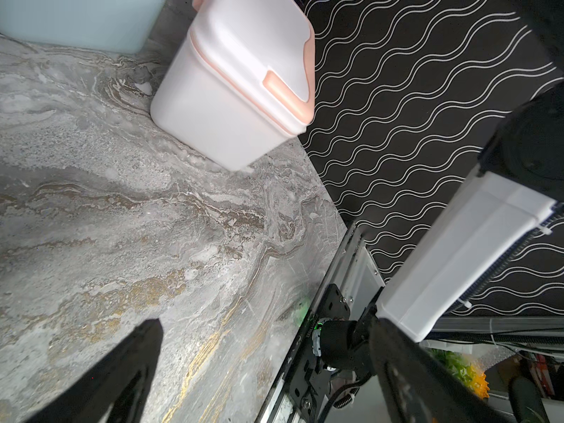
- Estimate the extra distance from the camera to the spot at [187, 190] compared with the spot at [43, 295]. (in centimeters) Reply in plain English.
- Something like 11.8 centimeters.
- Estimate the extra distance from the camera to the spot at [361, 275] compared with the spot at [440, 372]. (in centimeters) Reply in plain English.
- Something like 50.8 centimeters.
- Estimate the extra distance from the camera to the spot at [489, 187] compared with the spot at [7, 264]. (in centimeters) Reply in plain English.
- Something like 5.3 centimeters.
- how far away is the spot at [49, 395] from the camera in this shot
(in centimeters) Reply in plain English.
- Roughly 17.3 centimeters.
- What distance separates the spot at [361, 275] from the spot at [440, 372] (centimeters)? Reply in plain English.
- approx 53.7 centimeters
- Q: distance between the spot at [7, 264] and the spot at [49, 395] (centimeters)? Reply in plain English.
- Looks like 9.8 centimeters.
